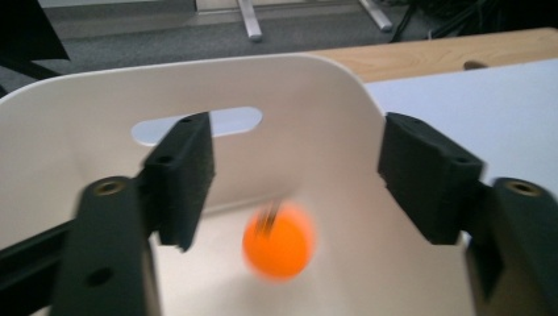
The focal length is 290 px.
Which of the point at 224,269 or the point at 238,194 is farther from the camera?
the point at 238,194

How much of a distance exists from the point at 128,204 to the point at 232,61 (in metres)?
0.11

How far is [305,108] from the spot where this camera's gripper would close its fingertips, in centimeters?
8.8

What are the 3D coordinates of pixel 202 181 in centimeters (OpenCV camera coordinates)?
(-2.6, 0.8, 9.7)

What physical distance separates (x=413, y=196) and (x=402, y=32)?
1881mm

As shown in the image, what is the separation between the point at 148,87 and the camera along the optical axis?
0.15 metres

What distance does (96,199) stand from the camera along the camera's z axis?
0.07 metres

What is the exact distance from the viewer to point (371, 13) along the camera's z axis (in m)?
1.74

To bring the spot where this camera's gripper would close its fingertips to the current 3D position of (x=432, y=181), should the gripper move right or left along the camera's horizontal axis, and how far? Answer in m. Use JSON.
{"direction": "right", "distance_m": 0.041}

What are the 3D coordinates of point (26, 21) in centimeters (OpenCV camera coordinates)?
(-75.0, -40.7, 84.6)

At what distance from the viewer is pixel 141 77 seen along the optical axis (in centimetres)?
14.8

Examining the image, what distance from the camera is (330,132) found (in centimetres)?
19.3

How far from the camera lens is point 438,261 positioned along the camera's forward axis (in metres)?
0.13

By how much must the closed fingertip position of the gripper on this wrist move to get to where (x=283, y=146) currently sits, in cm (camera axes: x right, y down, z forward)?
(-0.1, -0.4, 11.3)

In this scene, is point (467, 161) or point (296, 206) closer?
point (467, 161)

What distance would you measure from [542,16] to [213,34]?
4.854 feet

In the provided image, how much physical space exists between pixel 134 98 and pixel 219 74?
4.8 centimetres

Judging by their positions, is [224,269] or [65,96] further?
[224,269]

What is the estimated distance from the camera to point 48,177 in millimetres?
157

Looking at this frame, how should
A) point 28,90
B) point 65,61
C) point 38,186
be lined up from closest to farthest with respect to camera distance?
point 28,90, point 38,186, point 65,61

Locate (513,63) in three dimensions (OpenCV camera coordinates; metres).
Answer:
(0.397, -0.160, 0.478)

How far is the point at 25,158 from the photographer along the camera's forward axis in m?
0.14

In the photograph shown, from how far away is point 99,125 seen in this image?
16.2 centimetres

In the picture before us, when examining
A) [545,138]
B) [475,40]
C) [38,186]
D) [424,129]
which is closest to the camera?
[424,129]

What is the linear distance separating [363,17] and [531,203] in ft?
6.45

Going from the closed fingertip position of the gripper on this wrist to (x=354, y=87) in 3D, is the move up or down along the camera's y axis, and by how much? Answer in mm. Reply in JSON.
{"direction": "up", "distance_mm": 34}

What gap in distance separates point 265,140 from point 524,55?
54.7 cm
